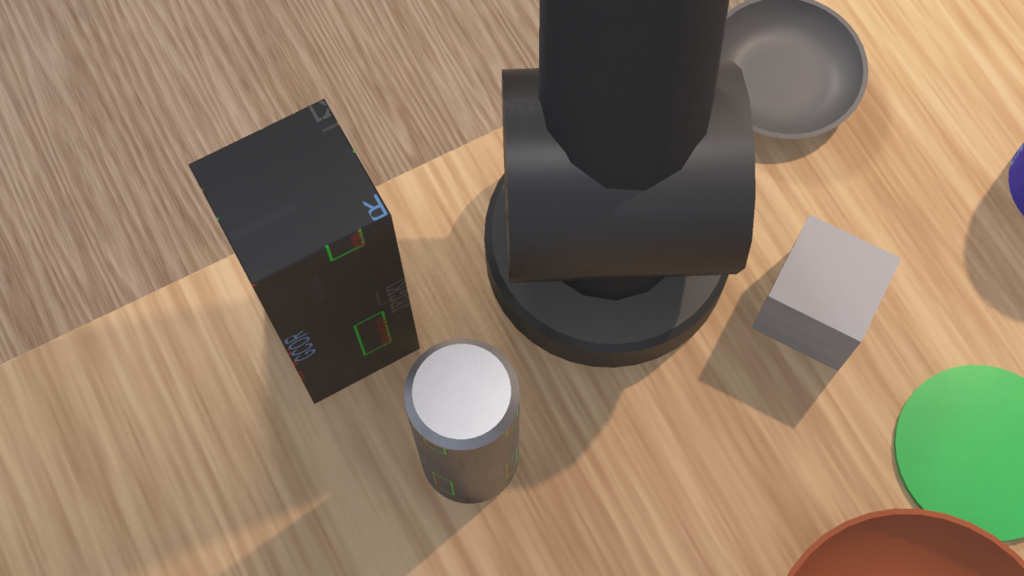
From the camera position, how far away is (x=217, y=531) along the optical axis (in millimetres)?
722

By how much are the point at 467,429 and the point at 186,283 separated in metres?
0.24

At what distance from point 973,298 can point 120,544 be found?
49.4 centimetres

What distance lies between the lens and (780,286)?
0.71 meters

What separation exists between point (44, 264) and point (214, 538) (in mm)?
885

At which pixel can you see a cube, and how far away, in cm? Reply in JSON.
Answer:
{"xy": [826, 293], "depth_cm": 71.2}

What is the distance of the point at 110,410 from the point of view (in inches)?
29.35

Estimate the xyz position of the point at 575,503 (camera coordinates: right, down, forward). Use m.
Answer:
(0.034, 0.117, 0.728)

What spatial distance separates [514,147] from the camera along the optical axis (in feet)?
2.04

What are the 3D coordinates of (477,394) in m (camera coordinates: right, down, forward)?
(-0.016, 0.048, 0.610)

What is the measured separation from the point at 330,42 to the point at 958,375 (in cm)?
103.6

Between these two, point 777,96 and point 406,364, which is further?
point 777,96

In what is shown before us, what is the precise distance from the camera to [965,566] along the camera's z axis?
0.70 m

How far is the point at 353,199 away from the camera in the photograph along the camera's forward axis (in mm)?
579

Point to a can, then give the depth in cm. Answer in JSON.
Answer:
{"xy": [464, 419], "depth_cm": 60.6}

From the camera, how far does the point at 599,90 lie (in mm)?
574

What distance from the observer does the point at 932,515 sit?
69.4 cm

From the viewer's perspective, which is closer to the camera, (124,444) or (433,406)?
(433,406)
